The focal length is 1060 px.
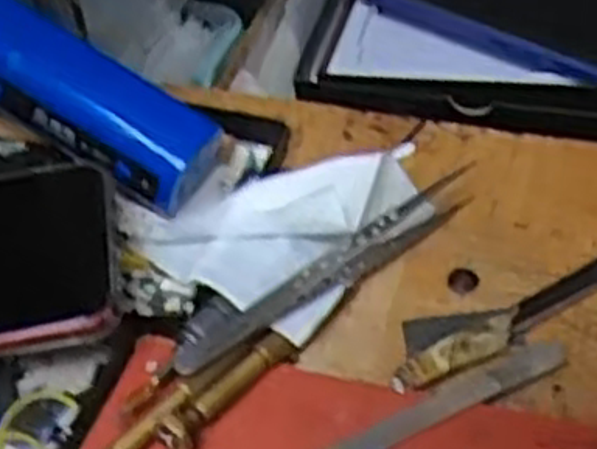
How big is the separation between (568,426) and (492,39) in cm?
19.8

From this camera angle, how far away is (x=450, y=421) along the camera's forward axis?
0.33m

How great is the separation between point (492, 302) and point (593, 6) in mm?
180

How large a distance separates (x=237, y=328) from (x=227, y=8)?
1.131ft

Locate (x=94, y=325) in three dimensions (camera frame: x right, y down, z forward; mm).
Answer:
(-63, 31, 332)

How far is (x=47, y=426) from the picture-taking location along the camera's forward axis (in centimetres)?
34.0

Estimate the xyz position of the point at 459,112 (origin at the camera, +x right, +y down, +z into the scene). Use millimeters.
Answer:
(70, -49, 458)

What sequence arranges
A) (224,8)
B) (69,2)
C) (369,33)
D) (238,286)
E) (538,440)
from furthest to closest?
(224,8) → (369,33) → (69,2) → (238,286) → (538,440)

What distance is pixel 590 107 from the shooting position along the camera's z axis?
43.7cm

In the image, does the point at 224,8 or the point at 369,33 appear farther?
the point at 224,8

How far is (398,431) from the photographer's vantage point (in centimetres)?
32.3

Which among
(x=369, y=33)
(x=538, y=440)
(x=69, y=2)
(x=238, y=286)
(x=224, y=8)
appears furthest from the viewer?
(x=224, y=8)

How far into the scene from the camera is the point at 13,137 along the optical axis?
0.42 meters

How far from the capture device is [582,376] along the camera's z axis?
1.111 ft

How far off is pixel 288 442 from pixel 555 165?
15.8 cm

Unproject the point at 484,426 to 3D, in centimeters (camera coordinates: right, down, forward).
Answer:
(5.6, 6.1, 32.5)

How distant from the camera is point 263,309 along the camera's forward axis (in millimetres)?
351

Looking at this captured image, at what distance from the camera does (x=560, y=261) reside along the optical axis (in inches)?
14.66

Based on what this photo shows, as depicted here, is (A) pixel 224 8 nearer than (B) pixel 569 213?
No

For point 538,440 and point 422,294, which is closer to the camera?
point 538,440

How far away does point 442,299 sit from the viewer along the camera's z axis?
36.5 centimetres

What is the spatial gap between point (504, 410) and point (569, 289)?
56 mm

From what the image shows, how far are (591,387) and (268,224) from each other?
0.390ft
